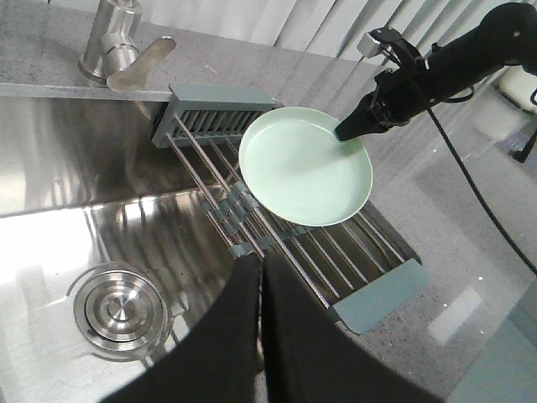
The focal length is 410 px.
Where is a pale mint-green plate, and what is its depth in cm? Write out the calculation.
Position in the image: (312, 178)
Endpoints: (255, 121), (354, 212)
Span in pixels = √((354 − 255)² + (212 − 121)²) = 134 px
Actual span ≈ 17.5 cm
Distance from the camera = focal length × actual span / span in pixels = 410 × 17.5 / 134 = 53.5 cm
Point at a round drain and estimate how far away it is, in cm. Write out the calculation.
Position in the image: (120, 308)
Endpoints: (76, 317), (164, 304)
Span in pixels = √((164 − 76)² + (317 − 304)²) = 89 px
Actual span ≈ 10.7 cm
Distance from the camera = focal length × actual span / span in pixels = 410 × 10.7 / 89 = 49.3 cm
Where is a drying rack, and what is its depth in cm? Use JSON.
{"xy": [338, 259], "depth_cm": 56.6}
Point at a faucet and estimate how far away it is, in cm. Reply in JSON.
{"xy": [112, 62], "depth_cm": 43.3}
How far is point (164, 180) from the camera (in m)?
0.63
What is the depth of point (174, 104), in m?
0.55
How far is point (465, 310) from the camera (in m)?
0.52
